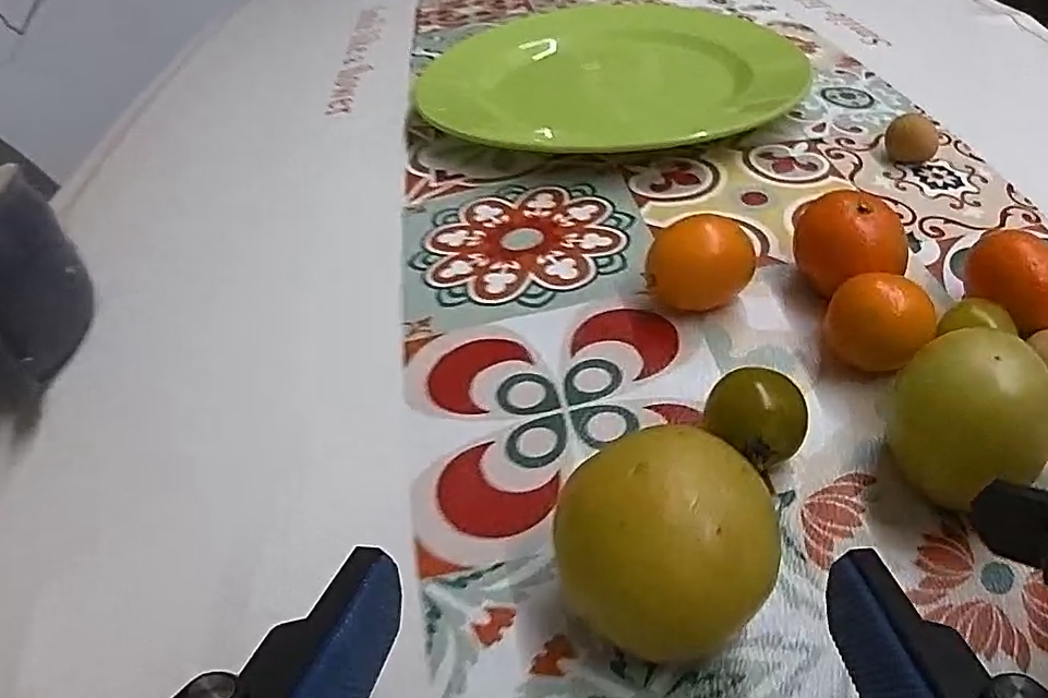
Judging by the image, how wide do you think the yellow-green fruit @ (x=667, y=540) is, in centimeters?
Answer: 4.7 centimeters.
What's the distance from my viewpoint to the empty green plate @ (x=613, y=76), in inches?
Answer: 14.3 inches.
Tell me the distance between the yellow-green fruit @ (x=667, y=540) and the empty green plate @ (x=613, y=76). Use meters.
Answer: 0.316 meters.
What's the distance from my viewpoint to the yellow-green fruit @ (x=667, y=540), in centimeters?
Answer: 12.5 centimeters.
